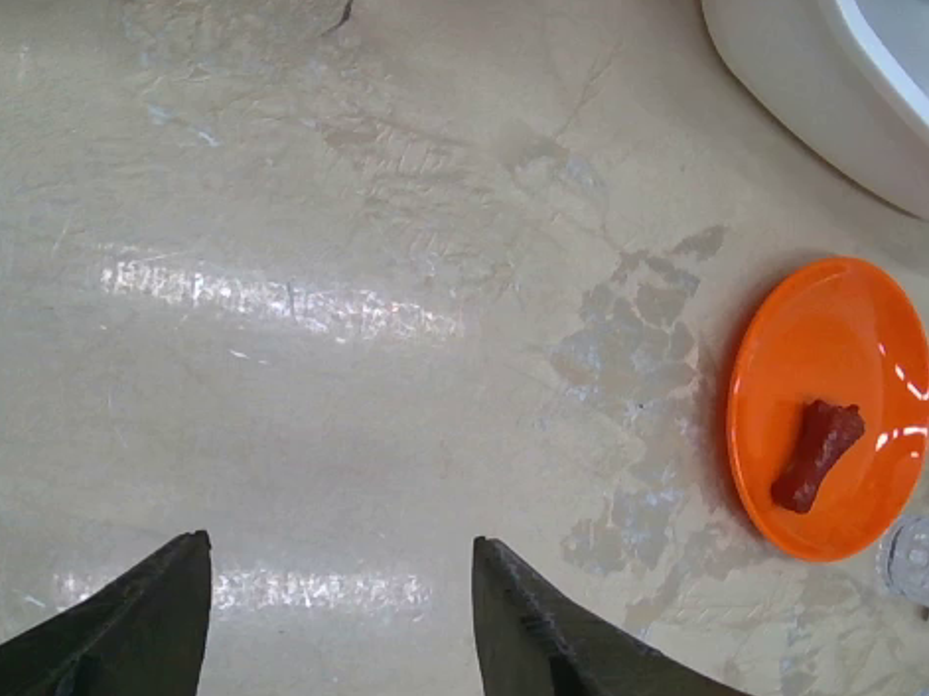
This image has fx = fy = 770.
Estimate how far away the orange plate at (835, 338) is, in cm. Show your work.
Real span ~ 15.0 cm
Opposite edges: (806, 559), (852, 259)
Span in pixels = sqrt((852 - 806)**2 + (559 - 259)**2) = 304 px
Distance = focal length * real span / span in pixels = 770 * 15.0 / 304 = 38.0 cm
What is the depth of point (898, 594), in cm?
43.1
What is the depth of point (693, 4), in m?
0.346
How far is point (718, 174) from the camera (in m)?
0.360
